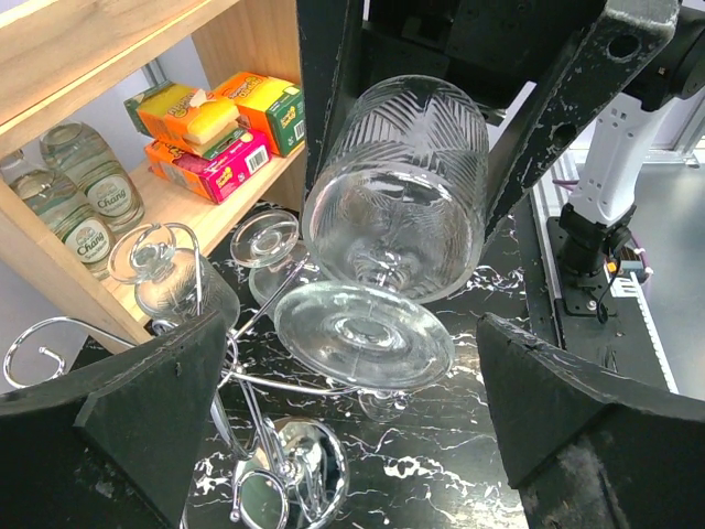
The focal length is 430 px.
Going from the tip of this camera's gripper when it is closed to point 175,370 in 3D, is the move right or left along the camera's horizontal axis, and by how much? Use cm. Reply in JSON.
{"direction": "left", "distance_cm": 4.2}

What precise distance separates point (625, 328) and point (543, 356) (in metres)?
0.618

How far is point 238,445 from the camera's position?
1.066ft

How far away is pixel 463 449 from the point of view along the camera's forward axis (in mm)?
540

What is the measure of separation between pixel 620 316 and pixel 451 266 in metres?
0.597

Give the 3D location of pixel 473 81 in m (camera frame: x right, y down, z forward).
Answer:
(0.045, -0.071, 0.161)

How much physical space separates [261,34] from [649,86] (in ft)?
1.483

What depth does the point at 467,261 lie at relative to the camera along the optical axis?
0.150 meters

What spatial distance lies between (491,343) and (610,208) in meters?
0.508

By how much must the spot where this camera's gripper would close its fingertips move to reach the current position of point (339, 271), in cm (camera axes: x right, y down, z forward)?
(-0.3, -1.8, 0.9)

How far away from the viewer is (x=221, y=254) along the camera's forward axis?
0.786 metres

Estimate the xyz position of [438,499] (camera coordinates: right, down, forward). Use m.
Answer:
(0.101, 0.275, 0.508)

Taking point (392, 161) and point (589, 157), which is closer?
point (392, 161)

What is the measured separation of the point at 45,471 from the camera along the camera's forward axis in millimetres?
62

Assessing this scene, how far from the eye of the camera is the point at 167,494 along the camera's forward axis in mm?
103

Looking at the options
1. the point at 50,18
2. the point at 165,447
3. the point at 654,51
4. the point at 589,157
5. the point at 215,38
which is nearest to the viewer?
the point at 165,447

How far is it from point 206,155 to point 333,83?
0.421 m

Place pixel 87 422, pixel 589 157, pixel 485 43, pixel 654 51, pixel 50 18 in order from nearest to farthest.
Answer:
pixel 87 422, pixel 654 51, pixel 485 43, pixel 50 18, pixel 589 157

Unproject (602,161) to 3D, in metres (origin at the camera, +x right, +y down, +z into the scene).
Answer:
(0.294, -0.127, 0.504)

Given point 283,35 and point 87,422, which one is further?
point 283,35

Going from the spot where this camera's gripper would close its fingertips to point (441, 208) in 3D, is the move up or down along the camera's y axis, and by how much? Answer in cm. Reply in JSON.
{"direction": "up", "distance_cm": 3.9}

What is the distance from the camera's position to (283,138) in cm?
57.0

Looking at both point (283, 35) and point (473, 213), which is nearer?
point (473, 213)

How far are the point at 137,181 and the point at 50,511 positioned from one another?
1.987 feet

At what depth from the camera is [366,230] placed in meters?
0.147

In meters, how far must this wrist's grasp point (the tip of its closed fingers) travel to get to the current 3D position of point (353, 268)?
0.020

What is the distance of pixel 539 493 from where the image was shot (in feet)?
0.322
